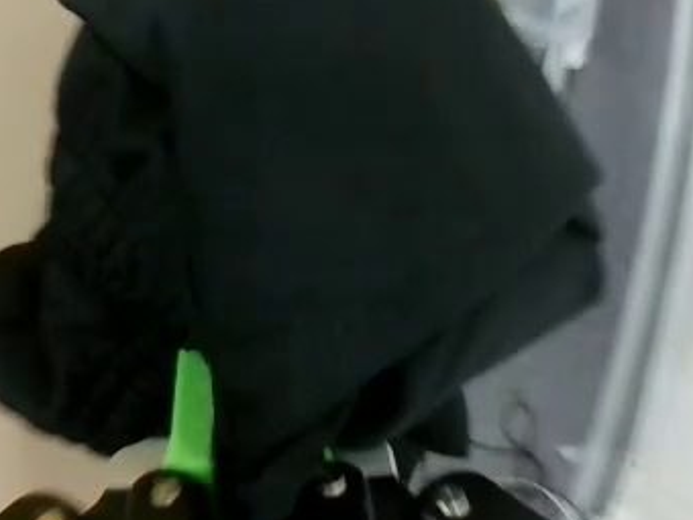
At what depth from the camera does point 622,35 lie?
1.701 meters

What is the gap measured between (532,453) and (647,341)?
1.284 feet

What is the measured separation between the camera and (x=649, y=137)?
174.1cm

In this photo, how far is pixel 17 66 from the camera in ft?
1.774

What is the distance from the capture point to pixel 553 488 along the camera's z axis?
1747 mm

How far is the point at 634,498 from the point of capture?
1.641 metres

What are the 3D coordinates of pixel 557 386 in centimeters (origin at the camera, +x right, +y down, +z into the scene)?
(50.8, 30.6, 172.5)

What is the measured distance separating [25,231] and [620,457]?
1.583 meters

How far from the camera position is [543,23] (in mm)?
1541

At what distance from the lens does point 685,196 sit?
171.6 centimetres

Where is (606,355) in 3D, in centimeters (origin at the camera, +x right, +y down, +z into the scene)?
(64.4, 24.2, 175.7)

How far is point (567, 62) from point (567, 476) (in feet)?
3.283

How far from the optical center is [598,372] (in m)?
1.754

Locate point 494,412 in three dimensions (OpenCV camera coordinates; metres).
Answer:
(0.345, 0.356, 1.684)

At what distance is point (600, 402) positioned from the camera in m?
1.763
